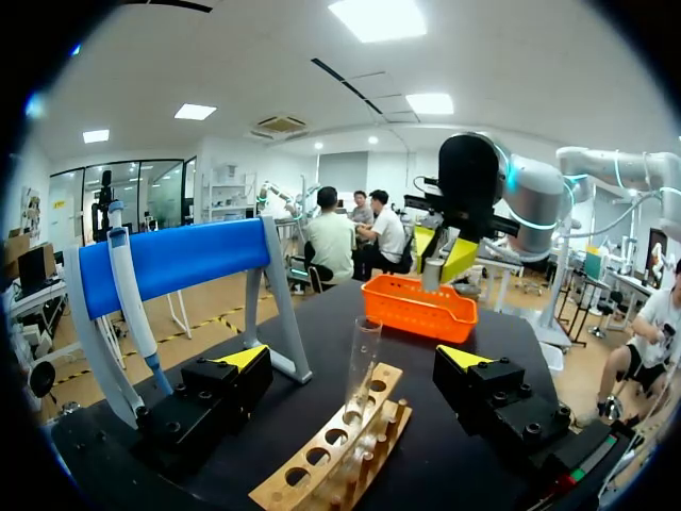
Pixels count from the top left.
d(the surface at (x=326, y=230), the surface at (x=486, y=340)) (feet) = 4.8
range offset the surface at (x=306, y=146) behind the surface at (x=486, y=340) (feet) = 14.9
camera-to-surface at (x=268, y=103) distance (feet) = 8.4
depth order the surface at (x=326, y=230) vs the surface at (x=315, y=164) - farther = surface at (x=315, y=164)
depth of the surface at (x=310, y=393) (feet) = 1.1
Distance (the surface at (x=310, y=393), the surface at (x=536, y=351)) (feet) = 1.8
depth of the surface at (x=536, y=351) (feet) = 1.3
the surface at (x=315, y=164) to the surface at (x=306, y=146) dist (feet) = 3.8
